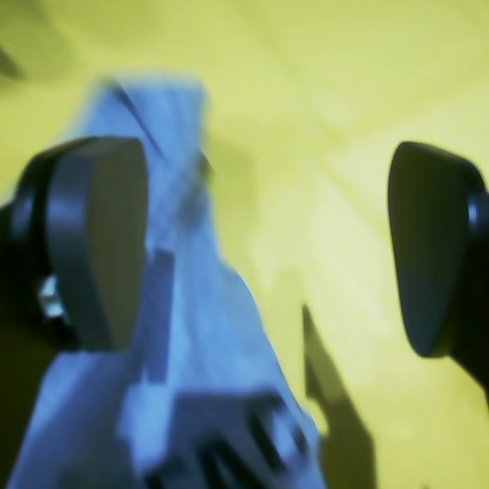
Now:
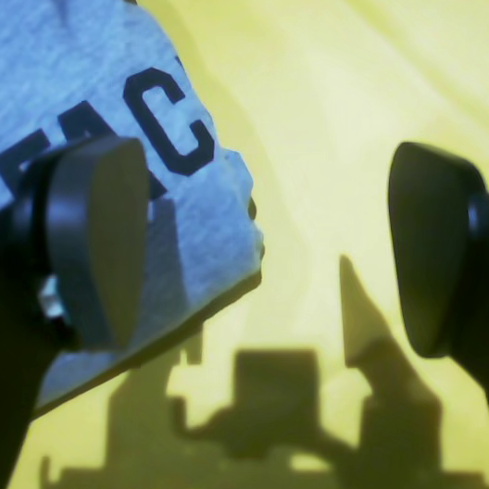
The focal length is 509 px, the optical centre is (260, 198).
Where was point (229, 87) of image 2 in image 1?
[283, 330]
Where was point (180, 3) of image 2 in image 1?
[245, 248]
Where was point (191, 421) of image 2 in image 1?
out of view
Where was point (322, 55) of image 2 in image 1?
[364, 305]
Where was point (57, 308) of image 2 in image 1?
on the gripper
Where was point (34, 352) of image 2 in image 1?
on the gripper
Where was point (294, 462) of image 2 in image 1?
out of view
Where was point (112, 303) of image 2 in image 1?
on the gripper
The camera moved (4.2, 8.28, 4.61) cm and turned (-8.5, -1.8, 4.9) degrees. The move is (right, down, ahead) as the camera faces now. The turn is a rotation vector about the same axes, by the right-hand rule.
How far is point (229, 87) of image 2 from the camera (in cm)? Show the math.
Same point in image 1: (283, 330)
Lens distortion: small
Corrected for the turn = (283, 330) rotated by (8.5, 1.8, -4.9) degrees = (306, 249)
Disparity in y = 249 - 87 = 162 px
Pixels from centre = 249 - 198 = 51 px
Depth = (focal length × move down - pixels from centre × move ahead) / disparity = (509 × 8.28 - 51 × 4.61) / 162 = (4214.52 - 235.11) / 162 = 3979.41 / 162 = 24.6 cm
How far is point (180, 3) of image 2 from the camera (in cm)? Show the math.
Same point in image 1: (245, 248)
Lens distortion: small
Corrected for the turn = (245, 248) rotated by (8.5, 1.8, -4.9) degrees = (262, 173)
Disparity in y = 173 - 3 = 170 px
Pixels from centre = 173 - 198 = -25 px
Depth = (focal length × move down - pixels from centre × move ahead) / disparity = (509 × 8.28 - (-25) × 4.61) / 170 = (4214.52 - (-115.25)) / 170 = 4329.77 / 170 = 25.5 cm
